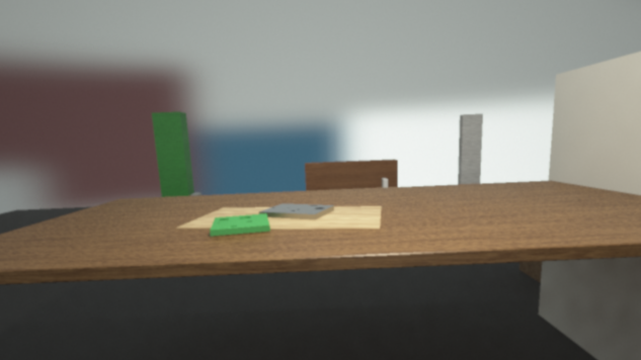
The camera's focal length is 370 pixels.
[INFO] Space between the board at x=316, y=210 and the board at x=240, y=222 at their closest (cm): 1.7
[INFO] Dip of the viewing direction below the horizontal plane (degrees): 6
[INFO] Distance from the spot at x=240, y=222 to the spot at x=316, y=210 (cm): 22.1
